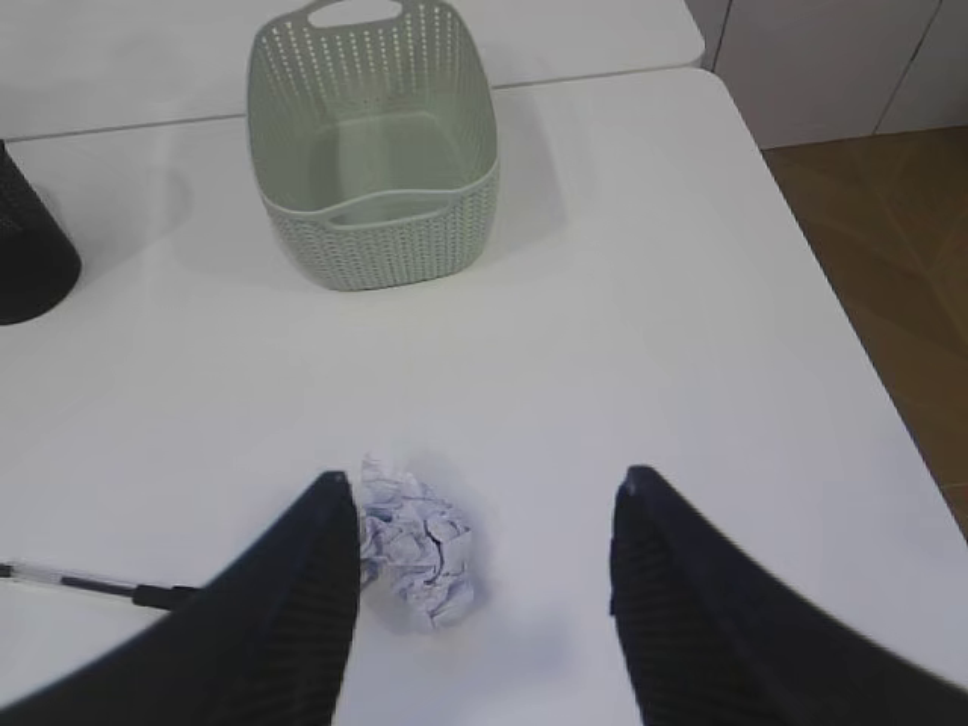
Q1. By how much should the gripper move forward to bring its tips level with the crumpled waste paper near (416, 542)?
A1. Around 0.192 metres forward.

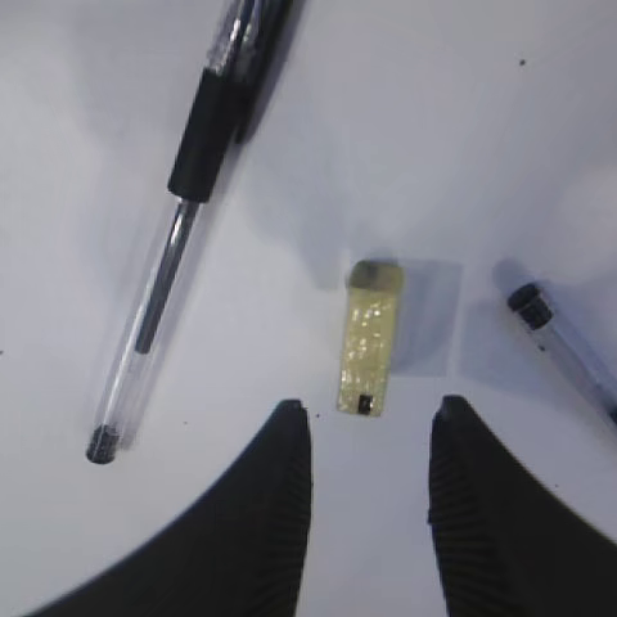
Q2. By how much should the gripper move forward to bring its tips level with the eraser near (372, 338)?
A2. Around 0.026 metres forward.

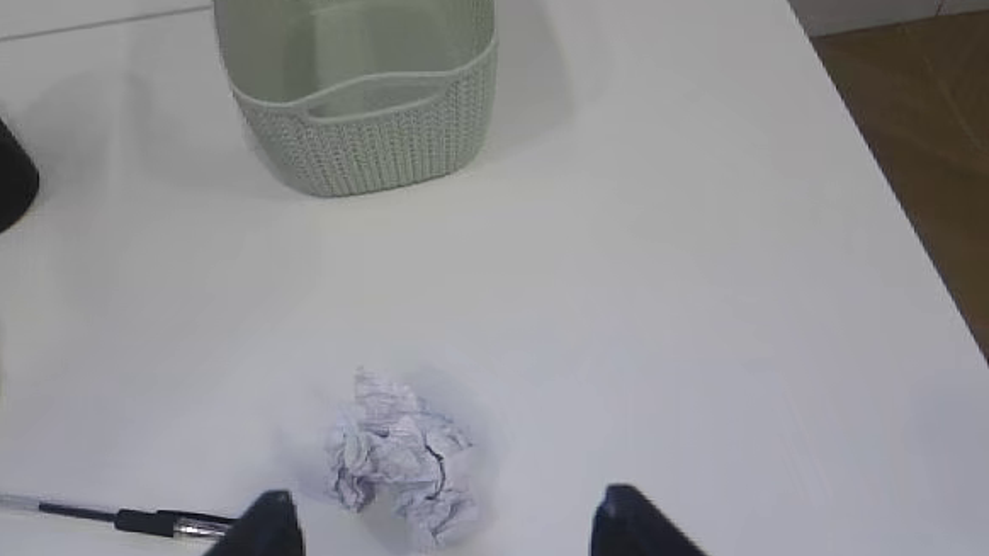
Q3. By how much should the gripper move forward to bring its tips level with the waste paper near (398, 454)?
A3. Around 0.222 metres forward.

